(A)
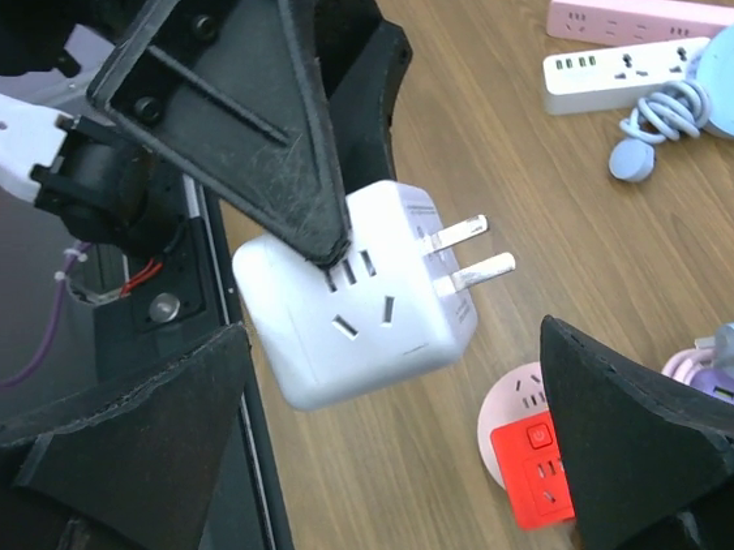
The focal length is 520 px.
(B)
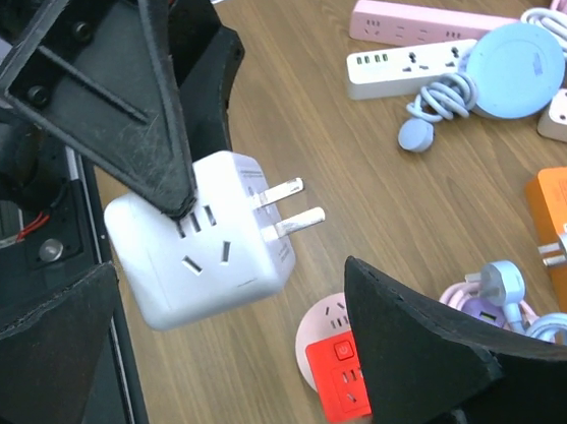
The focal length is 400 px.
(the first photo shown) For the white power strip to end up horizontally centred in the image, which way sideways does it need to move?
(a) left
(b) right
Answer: (a) left
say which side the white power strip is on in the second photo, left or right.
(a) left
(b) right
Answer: (b) right
